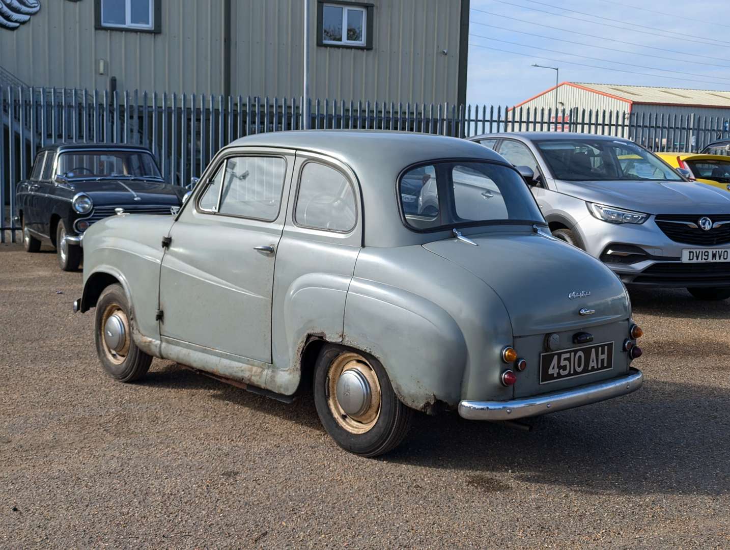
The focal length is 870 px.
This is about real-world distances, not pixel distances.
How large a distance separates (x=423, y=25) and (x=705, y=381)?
1831cm

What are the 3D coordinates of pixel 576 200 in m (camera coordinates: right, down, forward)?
(2.22, -0.78, 9.18)

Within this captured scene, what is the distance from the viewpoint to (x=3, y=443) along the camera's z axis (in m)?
4.78

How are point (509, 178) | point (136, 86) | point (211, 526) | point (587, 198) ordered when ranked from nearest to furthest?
point (211, 526), point (509, 178), point (587, 198), point (136, 86)

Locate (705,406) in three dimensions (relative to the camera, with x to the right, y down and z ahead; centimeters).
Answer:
(225, 86, 576)

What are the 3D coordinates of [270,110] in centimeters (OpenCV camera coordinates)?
(-227, -396, 2098)

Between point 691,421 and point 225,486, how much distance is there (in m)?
2.95

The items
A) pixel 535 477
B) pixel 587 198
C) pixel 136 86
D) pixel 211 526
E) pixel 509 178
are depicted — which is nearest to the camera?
pixel 211 526

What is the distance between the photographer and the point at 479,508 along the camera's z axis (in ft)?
13.1

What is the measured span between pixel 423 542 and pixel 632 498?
1.16m

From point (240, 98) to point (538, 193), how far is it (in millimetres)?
8293

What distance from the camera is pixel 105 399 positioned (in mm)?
5680

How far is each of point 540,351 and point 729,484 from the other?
1.17 m

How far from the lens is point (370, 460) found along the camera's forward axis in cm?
458

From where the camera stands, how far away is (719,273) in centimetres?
874

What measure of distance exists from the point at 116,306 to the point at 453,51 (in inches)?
742

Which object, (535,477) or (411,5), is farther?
(411,5)

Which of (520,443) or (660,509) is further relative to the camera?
(520,443)

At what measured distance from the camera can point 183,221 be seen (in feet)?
18.6

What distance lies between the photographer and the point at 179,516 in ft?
12.6

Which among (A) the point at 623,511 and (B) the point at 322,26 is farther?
(B) the point at 322,26

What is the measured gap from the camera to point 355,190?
4762 mm

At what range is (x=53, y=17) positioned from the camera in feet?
66.5
